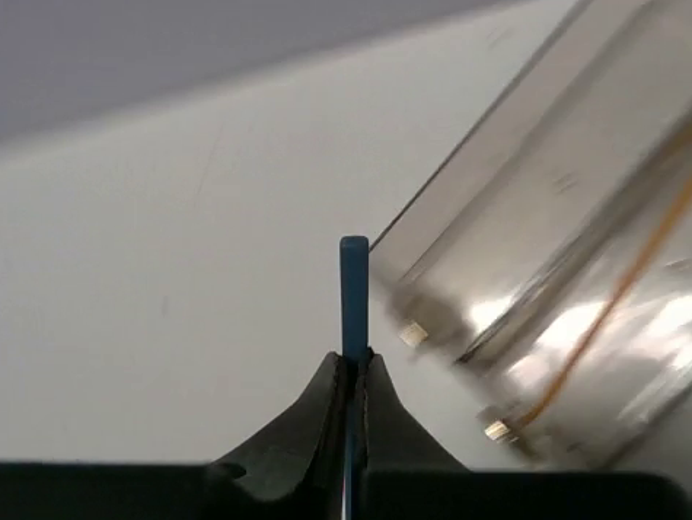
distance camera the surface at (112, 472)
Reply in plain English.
Measured from the camera, the surface at (112, 472) is 1.4 inches away.
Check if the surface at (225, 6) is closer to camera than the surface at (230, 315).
Yes.
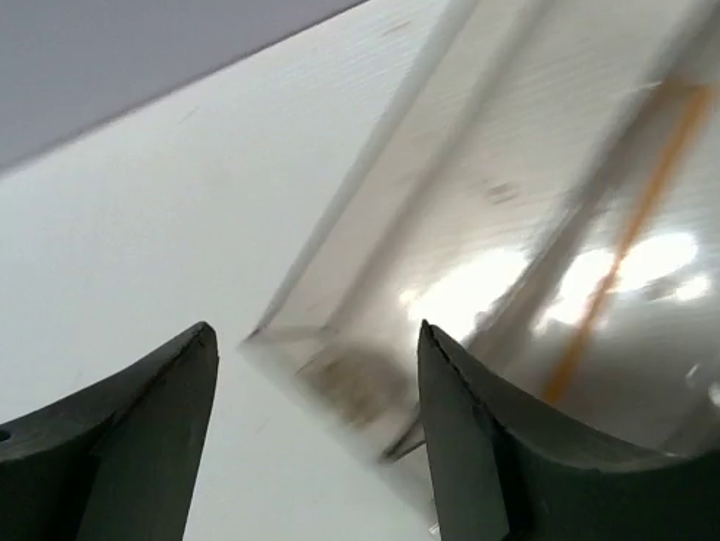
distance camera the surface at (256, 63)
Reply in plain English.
Measured from the camera, the surface at (256, 63) is 13.0 inches away.
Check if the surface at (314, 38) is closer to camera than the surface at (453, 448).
No.
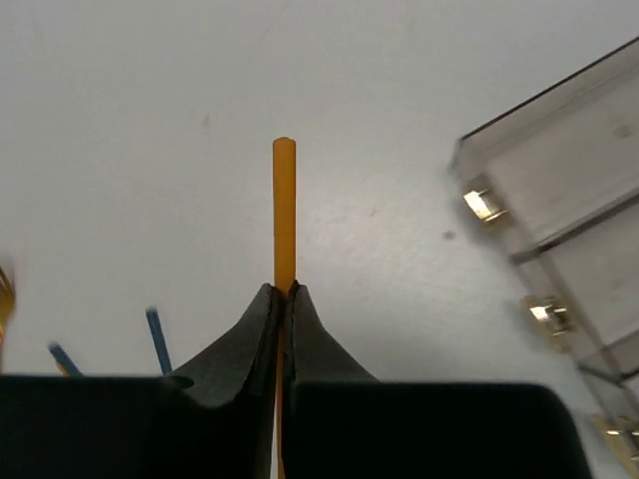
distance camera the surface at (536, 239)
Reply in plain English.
Measured from the camera, the surface at (536, 239) is 12.8 inches away.
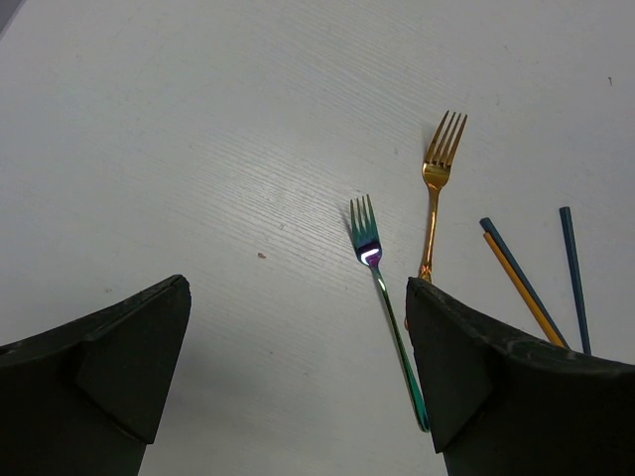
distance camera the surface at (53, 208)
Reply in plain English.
Measured from the camera, the surface at (53, 208) is 11.5 inches away.
